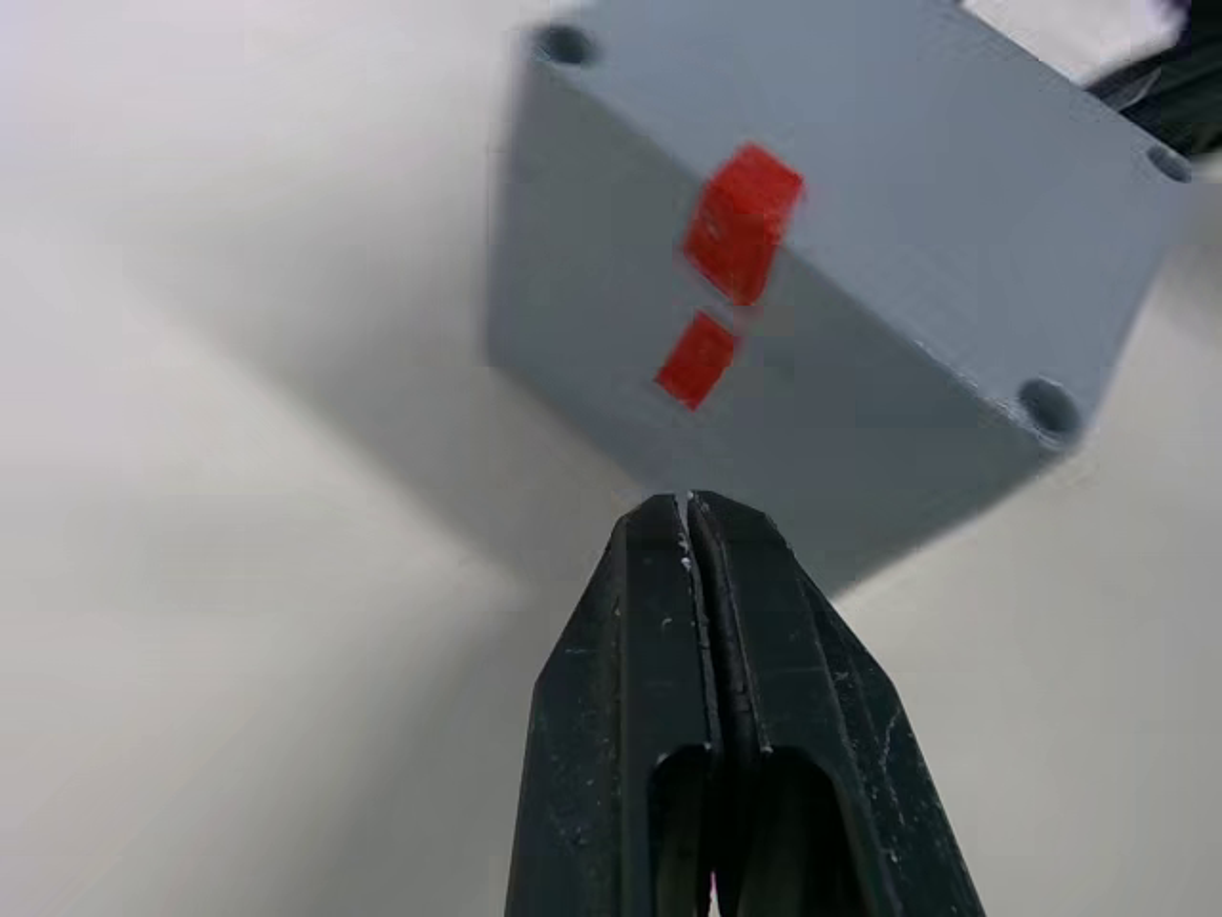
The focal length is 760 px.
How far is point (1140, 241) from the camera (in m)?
0.099
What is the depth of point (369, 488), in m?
0.123
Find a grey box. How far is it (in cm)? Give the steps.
Pixel: (982, 228)
Endpoints: (519, 85), (1093, 412)
Apparent size = sqrt((1093 - 519)^2 + (412 - 85)^2) = 661 px
True size ≈ 7.4 cm
Distance = focal length * true size / apparent size = 760 * 7.4 / 661 = 8.5 cm
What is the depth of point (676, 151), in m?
0.084
